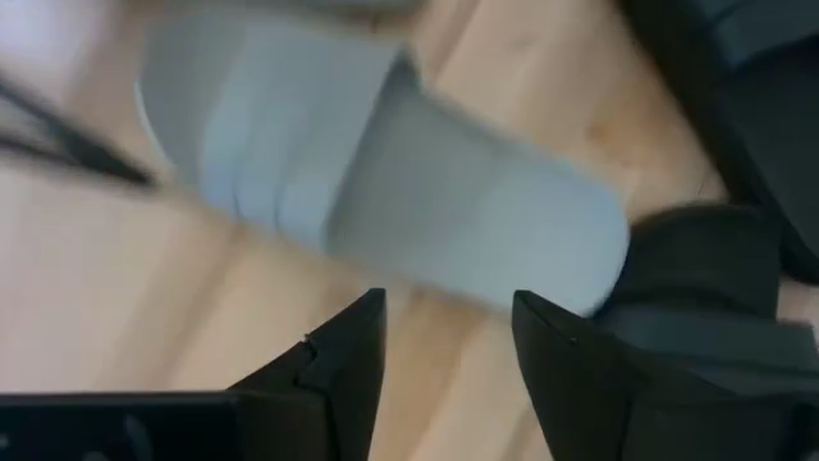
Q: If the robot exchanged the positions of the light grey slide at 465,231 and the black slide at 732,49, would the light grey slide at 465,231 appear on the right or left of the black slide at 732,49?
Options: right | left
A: right
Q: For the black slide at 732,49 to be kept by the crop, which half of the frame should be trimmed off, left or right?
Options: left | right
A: left
